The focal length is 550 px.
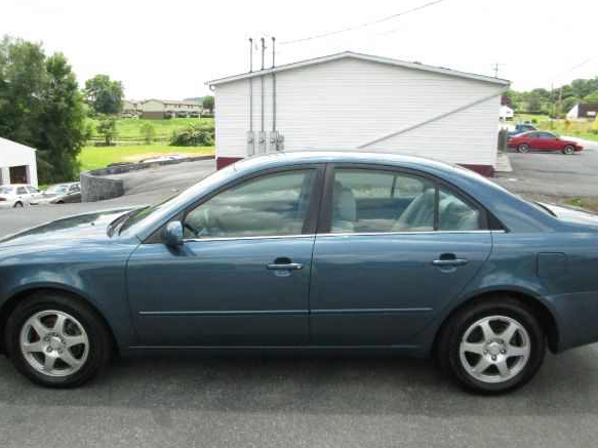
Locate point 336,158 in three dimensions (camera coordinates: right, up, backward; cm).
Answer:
(25, 44, -368)

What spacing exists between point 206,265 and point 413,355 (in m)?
1.46

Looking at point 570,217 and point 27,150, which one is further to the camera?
point 27,150

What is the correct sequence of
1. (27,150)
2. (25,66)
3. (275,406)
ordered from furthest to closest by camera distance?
(25,66)
(27,150)
(275,406)

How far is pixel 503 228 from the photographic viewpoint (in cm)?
351

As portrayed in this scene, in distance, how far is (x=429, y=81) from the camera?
21.4 meters

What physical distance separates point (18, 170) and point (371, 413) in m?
50.2

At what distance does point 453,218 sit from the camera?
11.6 feet

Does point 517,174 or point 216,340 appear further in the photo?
point 517,174

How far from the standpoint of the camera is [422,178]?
3.63 m

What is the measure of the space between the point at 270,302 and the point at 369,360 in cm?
111

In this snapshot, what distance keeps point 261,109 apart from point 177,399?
19696mm

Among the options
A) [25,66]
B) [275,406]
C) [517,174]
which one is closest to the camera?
[275,406]

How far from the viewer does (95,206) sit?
1725 centimetres

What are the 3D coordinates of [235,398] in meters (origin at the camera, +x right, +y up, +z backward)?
(-0.40, -1.10, -3.48)

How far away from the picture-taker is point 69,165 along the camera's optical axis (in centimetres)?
5823

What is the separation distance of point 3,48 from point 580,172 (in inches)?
2206

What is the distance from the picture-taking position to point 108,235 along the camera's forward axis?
145 inches

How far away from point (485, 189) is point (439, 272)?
0.66 m

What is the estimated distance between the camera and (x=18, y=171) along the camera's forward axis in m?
46.8

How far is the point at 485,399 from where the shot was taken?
11.6ft

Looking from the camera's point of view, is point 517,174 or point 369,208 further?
point 517,174

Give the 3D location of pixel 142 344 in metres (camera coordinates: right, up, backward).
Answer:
(-1.01, -0.78, -3.52)
